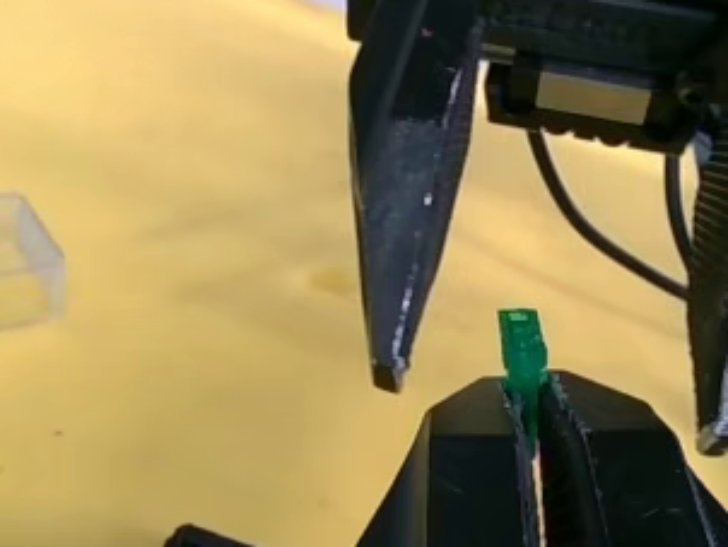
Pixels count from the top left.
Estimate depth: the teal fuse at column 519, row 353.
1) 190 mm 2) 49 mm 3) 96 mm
3
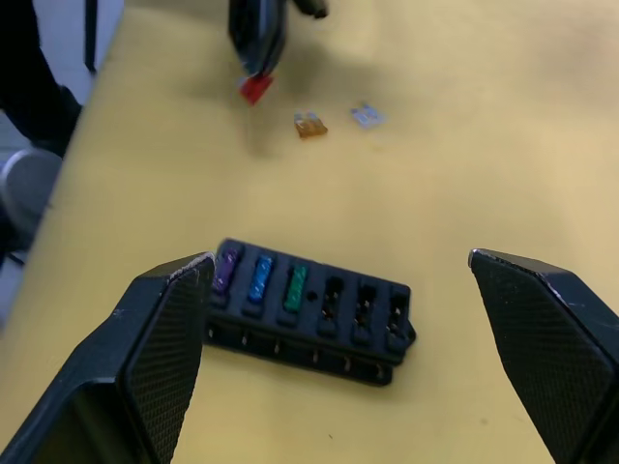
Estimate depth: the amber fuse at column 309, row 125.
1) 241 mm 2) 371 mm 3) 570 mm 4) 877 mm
1
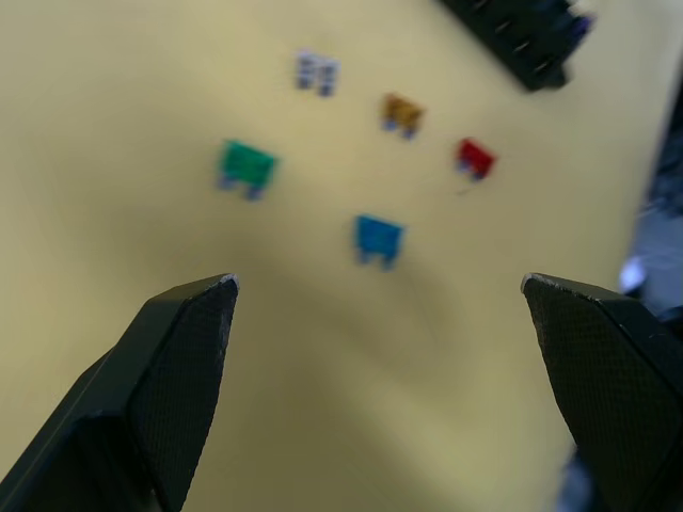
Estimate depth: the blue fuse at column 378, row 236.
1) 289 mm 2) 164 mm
2
